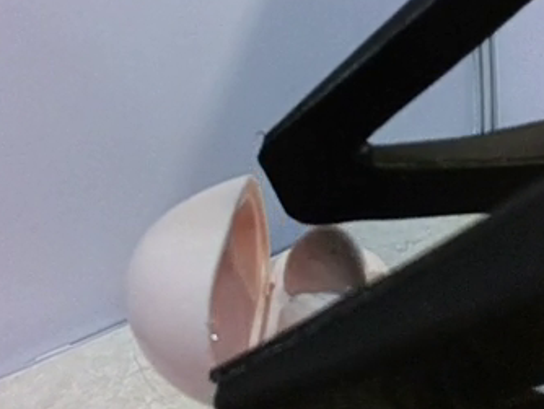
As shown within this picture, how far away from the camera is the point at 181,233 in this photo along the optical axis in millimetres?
75

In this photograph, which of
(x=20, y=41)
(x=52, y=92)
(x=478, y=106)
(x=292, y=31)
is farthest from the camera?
(x=478, y=106)

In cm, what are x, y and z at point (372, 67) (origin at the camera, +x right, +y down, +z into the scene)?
(1.3, -1.8, 7.2)

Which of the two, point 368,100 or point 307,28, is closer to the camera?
point 368,100

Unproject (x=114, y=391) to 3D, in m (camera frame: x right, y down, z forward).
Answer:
(-0.158, 0.190, 0.527)

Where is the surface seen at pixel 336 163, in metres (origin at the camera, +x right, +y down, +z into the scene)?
(0.010, -0.006, 0.082)

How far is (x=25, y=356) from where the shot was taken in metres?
0.588

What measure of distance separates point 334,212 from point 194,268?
2.7 cm

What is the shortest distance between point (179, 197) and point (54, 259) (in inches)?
6.52

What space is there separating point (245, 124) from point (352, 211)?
1.975ft

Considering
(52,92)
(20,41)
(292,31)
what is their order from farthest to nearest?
(292,31) → (52,92) → (20,41)

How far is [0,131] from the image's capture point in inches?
20.25

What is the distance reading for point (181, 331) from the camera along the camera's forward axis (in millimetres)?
66

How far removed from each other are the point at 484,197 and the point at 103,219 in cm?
56.6

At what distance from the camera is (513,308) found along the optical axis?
3.3cm

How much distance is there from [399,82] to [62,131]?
53.8cm

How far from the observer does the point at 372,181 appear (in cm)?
8.4

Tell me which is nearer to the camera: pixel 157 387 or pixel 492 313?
pixel 492 313

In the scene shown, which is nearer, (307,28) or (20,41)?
(20,41)

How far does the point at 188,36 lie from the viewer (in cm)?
60.3

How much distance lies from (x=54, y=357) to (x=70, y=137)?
246 millimetres

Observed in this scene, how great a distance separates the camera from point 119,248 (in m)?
0.627

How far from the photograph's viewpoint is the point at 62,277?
1.955 feet
